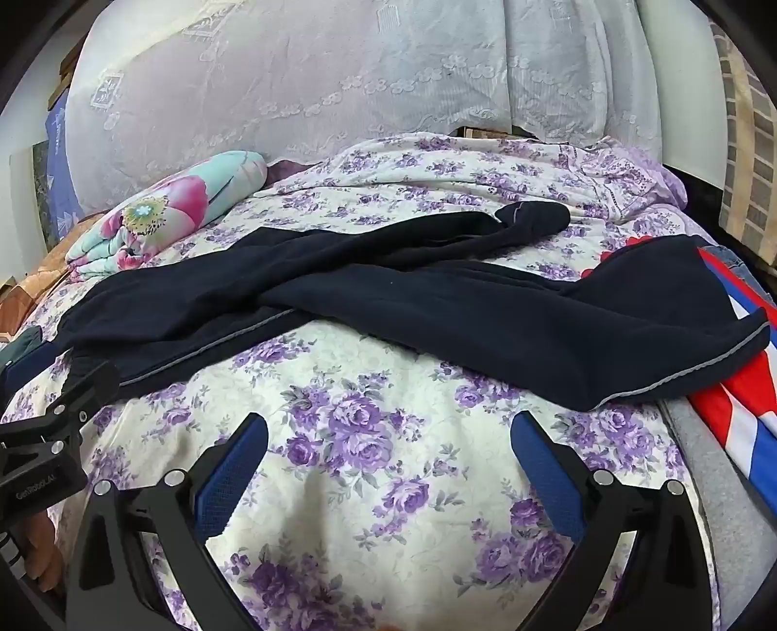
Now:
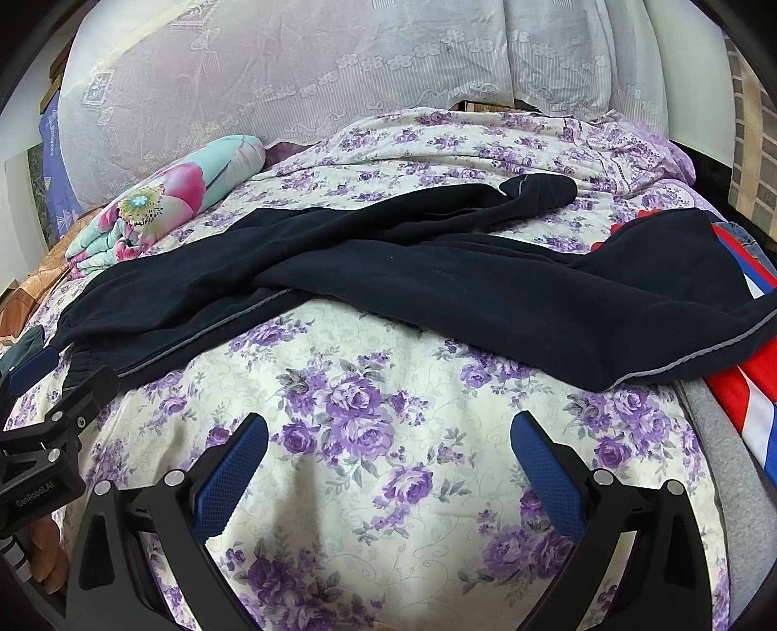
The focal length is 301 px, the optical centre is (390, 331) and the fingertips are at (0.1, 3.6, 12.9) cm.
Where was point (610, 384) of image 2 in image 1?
[596, 404]
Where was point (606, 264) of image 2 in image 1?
[595, 290]
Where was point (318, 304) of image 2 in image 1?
[320, 325]
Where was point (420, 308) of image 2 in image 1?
[418, 332]
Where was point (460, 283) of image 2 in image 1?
[455, 310]
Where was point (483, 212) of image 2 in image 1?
[479, 239]
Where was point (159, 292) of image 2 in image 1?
[162, 304]
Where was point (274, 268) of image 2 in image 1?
[278, 288]
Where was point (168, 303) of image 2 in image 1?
[171, 315]
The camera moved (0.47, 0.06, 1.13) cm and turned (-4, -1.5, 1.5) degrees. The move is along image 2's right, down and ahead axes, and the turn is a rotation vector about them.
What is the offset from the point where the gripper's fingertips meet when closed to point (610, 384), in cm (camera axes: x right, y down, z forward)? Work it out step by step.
Match in image 1: (596, 404)
Lens distortion: too large to triangulate
Estimated depth ≈ 13.4 cm
Right of the camera ≈ 12.4 cm
Down from the camera ≈ 3.0 cm
From the fingertips = (right, down, depth) - fingertips = (12.4, 3.0, 13.4) - (0.1, 3.6, 12.9) = (12.3, -0.6, 0.5) cm
Between the fingers? no
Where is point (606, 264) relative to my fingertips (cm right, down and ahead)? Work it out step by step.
Match in image 1: (595, 290)
Lens distortion: too large to triangulate
Estimated depth ≈ 18.0 cm
Right of the camera ≈ 16.4 cm
Down from the camera ≈ -5.1 cm
From the fingertips = (right, down, depth) - fingertips = (16.4, -5.1, 18.0) - (0.1, 3.6, 12.9) = (16.3, -8.7, 5.1) cm
Between the fingers? no
